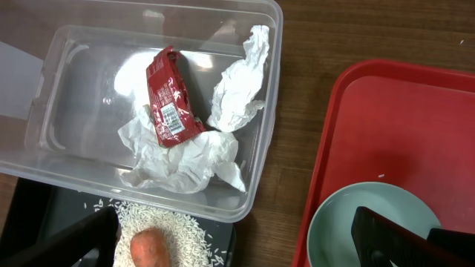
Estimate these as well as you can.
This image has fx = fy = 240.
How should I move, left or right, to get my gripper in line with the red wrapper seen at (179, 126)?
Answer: left
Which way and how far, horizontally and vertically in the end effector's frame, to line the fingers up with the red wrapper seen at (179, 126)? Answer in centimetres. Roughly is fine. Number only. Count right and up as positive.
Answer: (-6, -4)
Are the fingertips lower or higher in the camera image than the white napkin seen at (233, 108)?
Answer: lower
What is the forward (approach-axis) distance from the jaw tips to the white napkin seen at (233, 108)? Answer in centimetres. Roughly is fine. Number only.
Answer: 17
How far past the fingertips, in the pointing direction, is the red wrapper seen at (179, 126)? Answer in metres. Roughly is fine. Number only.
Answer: 0.17
